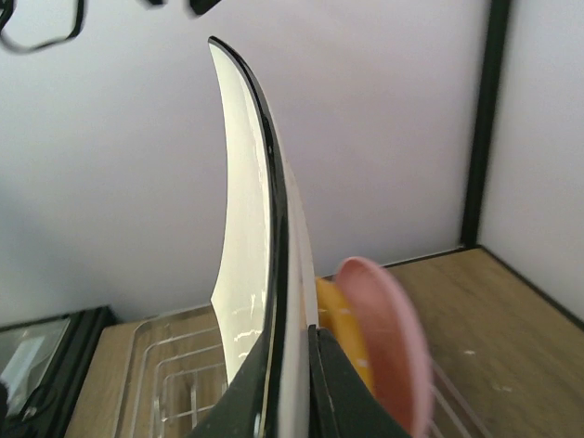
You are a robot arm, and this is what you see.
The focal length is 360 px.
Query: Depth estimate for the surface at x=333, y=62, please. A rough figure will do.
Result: It's roughly 560 millimetres from the lens.
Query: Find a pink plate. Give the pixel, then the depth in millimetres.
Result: x=388, y=341, 315 millimetres
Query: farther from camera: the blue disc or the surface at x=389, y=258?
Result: I can't see the blue disc here.
